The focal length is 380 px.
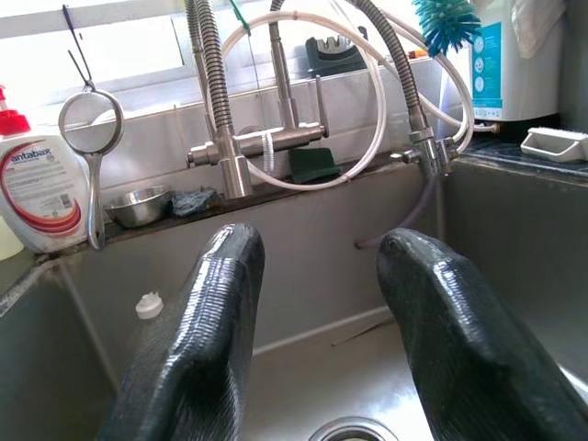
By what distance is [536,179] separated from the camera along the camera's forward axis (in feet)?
1.259

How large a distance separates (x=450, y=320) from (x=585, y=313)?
0.408 m

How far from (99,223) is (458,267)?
0.470 metres

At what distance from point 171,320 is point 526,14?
51.0 centimetres

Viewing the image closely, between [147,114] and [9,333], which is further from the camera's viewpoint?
[147,114]

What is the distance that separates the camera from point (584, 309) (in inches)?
14.40

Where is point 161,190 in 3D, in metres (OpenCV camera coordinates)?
(-0.182, -0.043, 0.504)

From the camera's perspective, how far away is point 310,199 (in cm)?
50.7

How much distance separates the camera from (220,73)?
0.290 metres

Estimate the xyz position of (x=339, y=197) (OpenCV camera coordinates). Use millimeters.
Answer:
(62, -33, 518)

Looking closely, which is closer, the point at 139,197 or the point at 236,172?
the point at 236,172

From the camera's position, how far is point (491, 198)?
0.451m

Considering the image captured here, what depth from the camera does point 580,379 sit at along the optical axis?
39.4 centimetres

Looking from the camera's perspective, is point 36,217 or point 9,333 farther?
point 36,217

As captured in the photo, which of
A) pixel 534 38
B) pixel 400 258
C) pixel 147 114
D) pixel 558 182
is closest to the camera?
pixel 400 258

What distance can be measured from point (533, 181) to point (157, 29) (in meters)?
0.537

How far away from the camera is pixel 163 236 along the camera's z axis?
469 millimetres

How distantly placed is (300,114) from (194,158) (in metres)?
0.154

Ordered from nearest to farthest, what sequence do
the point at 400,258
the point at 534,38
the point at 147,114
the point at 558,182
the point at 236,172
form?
the point at 400,258
the point at 236,172
the point at 558,182
the point at 534,38
the point at 147,114

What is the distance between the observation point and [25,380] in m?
0.328

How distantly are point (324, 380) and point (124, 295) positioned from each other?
0.937ft

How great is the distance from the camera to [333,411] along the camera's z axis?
44.8 cm

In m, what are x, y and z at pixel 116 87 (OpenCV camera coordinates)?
(-0.266, -0.200, 0.547)
